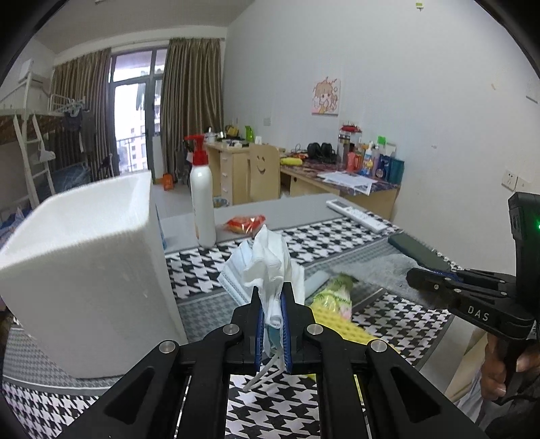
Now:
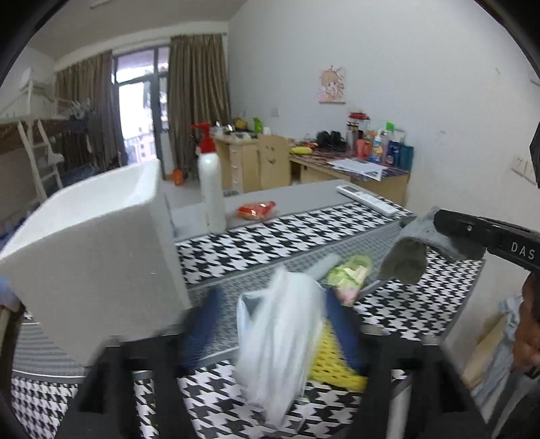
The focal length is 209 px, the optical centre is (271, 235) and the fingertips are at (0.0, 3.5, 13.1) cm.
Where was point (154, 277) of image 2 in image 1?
[146, 298]
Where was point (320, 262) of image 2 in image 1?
[308, 280]
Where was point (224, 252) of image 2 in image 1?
[213, 267]
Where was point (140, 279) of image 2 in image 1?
[132, 301]
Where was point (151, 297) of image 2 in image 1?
[143, 317]
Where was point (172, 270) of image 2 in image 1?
[164, 291]
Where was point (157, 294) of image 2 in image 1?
[149, 315]
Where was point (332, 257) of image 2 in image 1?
[320, 274]
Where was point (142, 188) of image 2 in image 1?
[135, 209]
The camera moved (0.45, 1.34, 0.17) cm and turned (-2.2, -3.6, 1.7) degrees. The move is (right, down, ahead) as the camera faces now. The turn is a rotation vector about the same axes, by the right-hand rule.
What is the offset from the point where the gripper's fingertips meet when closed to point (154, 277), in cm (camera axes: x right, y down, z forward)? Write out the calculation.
In image 1: (146, 298)
Lens distortion: too large to triangulate
Depth by eye ≈ 13.6 cm
Right of the camera ≈ -8.8 cm
Down from the camera ≈ 3.2 cm
From the fingertips = (right, down, depth) - fingertips = (-8.8, 3.2, 13.6) - (0.0, 3.5, 13.1) = (-8.8, -0.3, 0.5) cm
Between the fingers? no
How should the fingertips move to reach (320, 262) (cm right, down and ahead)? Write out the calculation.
In image 1: (308, 280)
Lens distortion: small
Corrected for the turn = (308, 280) rotated by (2.2, 3.6, -1.7) degrees = (323, 271)
Shift in y = 271 - 262 = 9 px, too small to triangulate
Depth by eye ≈ 29.3 cm
Right of the camera ≈ 7.0 cm
Down from the camera ≈ 3.9 cm
From the fingertips = (right, down, depth) - fingertips = (7.0, 3.9, 29.3) - (0.0, 3.5, 13.1) = (7.0, 0.4, 16.2) cm
Between the fingers? no
